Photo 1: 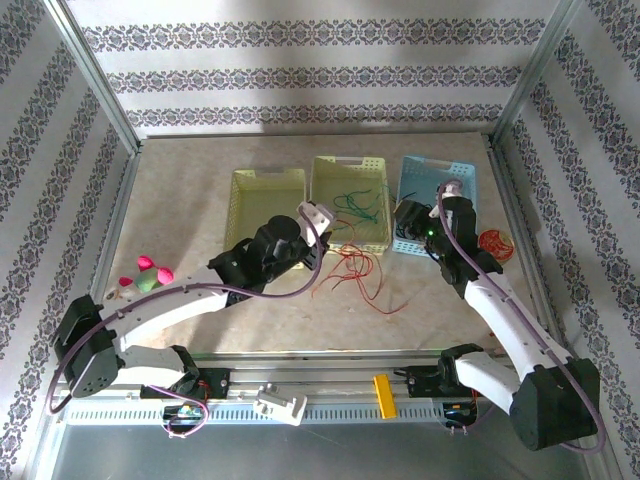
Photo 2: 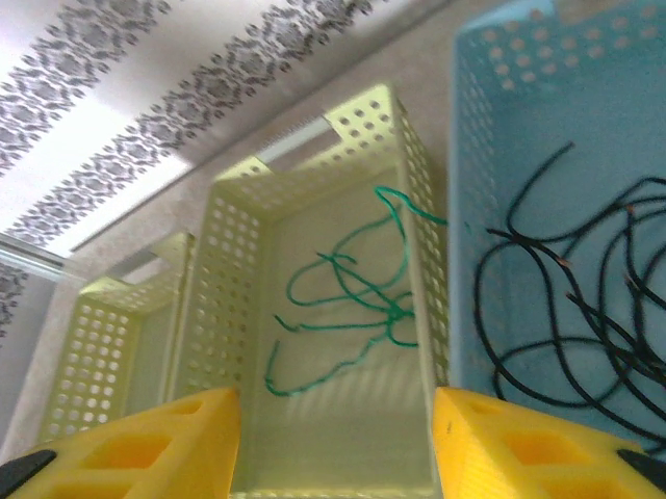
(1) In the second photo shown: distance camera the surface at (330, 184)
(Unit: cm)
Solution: About 40.5 centimeters.
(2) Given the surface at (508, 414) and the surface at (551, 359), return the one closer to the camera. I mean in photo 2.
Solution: The surface at (508, 414).
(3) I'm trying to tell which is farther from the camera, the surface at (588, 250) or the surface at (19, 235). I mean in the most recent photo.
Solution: The surface at (19, 235).
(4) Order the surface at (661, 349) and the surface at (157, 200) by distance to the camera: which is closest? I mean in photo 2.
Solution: The surface at (661, 349).
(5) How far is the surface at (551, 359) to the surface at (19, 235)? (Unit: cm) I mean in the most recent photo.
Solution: About 90.6 centimeters.
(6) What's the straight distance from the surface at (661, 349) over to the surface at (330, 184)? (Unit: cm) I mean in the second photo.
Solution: About 28.6 centimeters.
